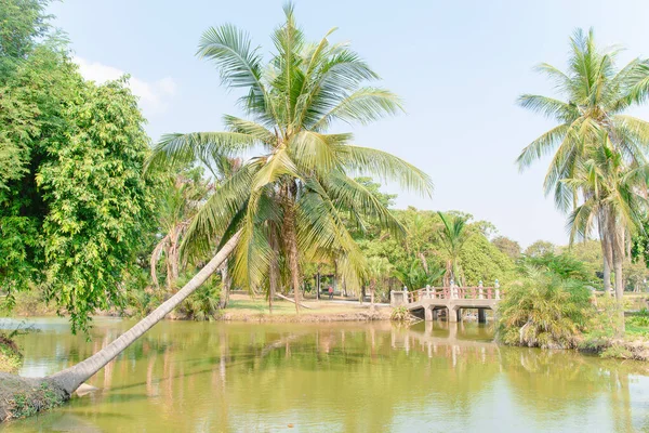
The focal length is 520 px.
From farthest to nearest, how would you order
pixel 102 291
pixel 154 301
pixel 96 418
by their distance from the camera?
pixel 154 301
pixel 102 291
pixel 96 418

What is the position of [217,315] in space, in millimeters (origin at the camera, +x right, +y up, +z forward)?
(-5612, -5213, 27641)

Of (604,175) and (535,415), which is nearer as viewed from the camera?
(535,415)

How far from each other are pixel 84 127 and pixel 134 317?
20.1m

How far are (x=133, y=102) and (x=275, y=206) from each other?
3447 mm

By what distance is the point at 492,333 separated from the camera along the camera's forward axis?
72.9 feet

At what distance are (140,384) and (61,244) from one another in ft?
12.0

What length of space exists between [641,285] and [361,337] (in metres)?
57.0

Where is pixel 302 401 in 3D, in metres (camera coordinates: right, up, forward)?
(-0.40, -3.36, 9.56)

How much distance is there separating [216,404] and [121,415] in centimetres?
159

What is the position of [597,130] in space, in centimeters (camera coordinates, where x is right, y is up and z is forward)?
(828, 261, 1590)

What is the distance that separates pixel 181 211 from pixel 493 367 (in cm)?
1980

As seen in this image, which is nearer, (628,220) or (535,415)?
(535,415)

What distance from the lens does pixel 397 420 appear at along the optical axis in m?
8.24

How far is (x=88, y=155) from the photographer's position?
9352mm

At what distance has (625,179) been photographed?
49.4 ft

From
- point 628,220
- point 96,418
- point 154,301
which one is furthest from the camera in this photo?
point 154,301

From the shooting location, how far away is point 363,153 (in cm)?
1085

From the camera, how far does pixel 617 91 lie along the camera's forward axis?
16203 mm

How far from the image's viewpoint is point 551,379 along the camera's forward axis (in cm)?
1194

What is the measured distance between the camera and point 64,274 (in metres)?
9.45

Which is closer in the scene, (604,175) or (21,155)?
(21,155)

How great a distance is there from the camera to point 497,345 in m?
18.1
